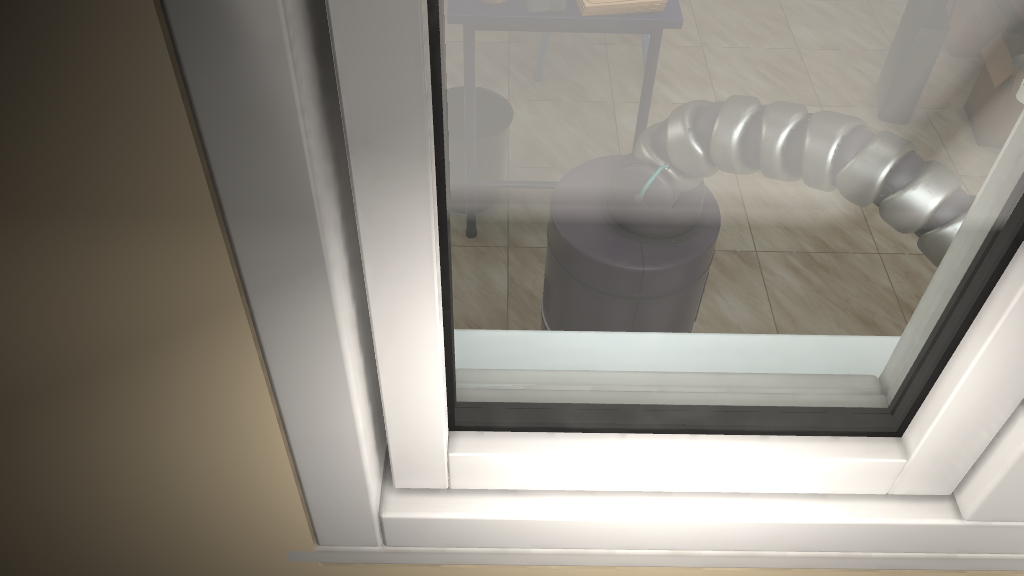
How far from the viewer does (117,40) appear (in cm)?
35.3

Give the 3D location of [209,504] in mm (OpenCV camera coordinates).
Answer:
(-211, 151, 622)

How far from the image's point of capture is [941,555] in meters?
0.680

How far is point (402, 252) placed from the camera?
1.535 feet

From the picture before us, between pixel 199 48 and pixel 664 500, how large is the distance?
0.451 m

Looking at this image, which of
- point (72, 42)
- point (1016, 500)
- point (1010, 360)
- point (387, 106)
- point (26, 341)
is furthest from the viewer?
point (1016, 500)

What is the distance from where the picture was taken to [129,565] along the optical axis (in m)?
0.691

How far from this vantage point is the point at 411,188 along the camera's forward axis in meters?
0.435

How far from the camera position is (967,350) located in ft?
1.784

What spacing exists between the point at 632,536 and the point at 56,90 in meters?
0.479

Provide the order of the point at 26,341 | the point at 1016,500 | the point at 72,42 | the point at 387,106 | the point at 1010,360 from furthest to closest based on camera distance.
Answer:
the point at 1016,500 > the point at 1010,360 > the point at 26,341 > the point at 387,106 > the point at 72,42

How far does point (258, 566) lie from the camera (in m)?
0.692

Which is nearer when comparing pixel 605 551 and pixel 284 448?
pixel 284 448

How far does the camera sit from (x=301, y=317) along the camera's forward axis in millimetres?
476

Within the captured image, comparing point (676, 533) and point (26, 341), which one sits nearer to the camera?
point (26, 341)

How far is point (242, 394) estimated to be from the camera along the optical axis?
1.727ft

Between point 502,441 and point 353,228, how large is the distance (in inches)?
7.80

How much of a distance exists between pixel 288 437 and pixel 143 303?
13.7 centimetres

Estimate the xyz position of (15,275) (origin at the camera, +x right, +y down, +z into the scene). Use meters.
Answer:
(-0.252, -0.006, 0.452)

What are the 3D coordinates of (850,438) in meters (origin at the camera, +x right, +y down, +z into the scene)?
(0.239, 0.106, 0.628)

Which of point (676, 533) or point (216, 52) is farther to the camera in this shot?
point (676, 533)

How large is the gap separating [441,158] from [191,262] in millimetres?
135

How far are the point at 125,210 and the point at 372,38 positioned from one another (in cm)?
14.8
